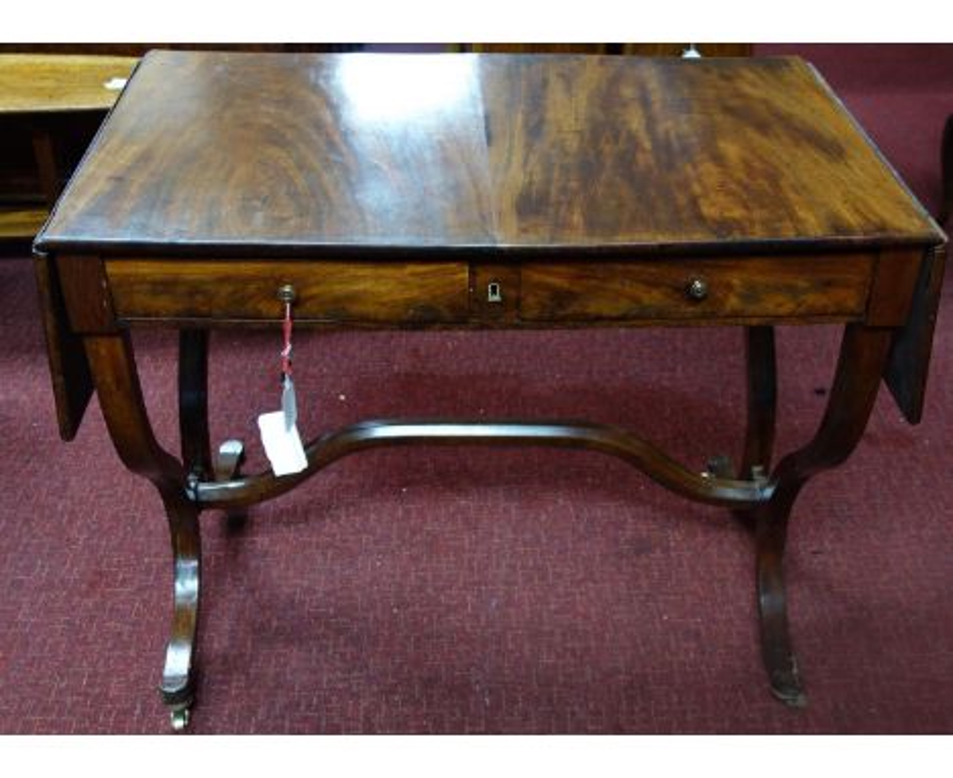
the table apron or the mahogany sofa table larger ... mahogany sofa table
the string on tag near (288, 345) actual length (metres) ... 0.09
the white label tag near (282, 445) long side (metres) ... 0.07
